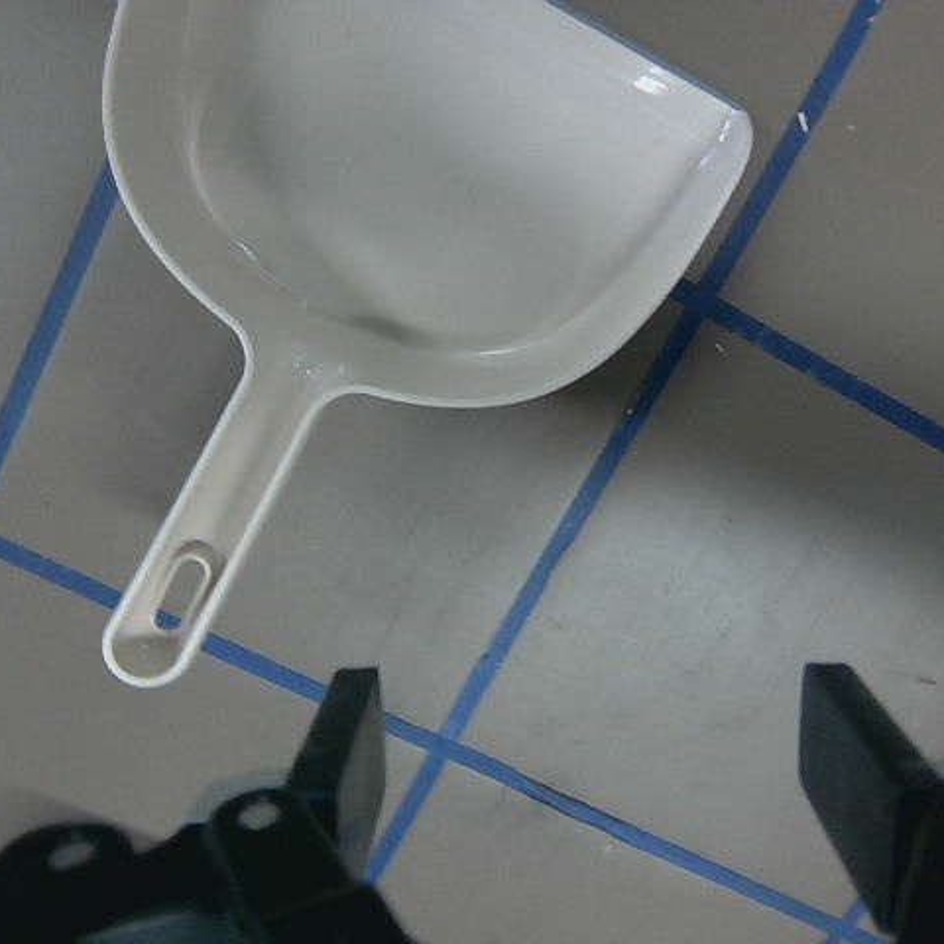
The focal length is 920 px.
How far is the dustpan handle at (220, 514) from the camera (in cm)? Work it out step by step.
True span ≈ 13.3 cm
Opposite edges: (134, 686), (300, 356)
Span in pixels = √((300 - 134)² + (686 - 356)²) = 369 px
Distance = focal length · true span / span in pixels = 920 · 13.3 / 369 = 33.2 cm
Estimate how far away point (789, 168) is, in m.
0.384
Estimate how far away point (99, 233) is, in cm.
37.4
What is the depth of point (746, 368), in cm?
40.3
